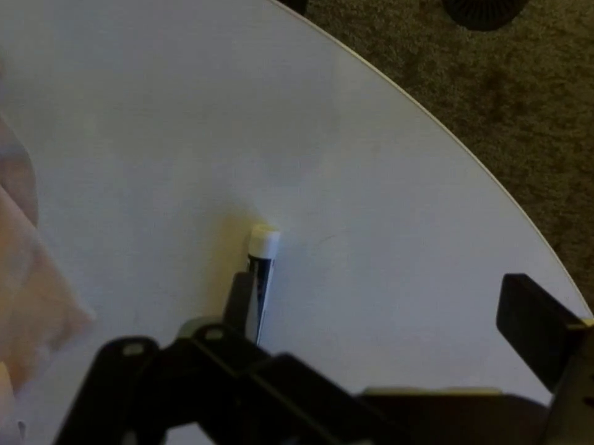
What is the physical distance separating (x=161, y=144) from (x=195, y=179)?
3.0 cm

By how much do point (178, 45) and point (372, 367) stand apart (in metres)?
0.260

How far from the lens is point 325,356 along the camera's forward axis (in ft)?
1.101

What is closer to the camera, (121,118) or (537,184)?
(121,118)

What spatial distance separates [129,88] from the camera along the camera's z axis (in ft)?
0.900

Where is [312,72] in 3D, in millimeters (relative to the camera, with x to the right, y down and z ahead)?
(10, -95, 287)

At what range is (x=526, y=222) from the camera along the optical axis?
13.03 inches

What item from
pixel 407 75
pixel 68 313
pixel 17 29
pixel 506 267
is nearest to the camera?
pixel 17 29

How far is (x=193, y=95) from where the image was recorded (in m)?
0.280

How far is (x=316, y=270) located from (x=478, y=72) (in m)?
0.876

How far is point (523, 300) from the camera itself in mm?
144

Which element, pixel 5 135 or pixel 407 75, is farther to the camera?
pixel 407 75

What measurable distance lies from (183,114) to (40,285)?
142 millimetres

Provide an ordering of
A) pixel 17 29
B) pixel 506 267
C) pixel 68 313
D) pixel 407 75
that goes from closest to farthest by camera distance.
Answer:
pixel 17 29 → pixel 68 313 → pixel 506 267 → pixel 407 75

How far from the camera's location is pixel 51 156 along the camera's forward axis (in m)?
0.277

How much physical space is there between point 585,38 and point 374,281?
1.026 m

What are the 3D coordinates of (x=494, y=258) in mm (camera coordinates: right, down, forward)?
(145, 26, 335)

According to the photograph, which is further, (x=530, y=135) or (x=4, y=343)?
(x=530, y=135)

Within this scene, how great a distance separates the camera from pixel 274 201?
0.303 m

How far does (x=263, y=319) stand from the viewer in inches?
12.69

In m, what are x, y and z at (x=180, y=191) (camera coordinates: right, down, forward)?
(-0.076, -0.020, 0.293)

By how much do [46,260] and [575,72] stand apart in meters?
1.156

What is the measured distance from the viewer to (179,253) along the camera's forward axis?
0.303m
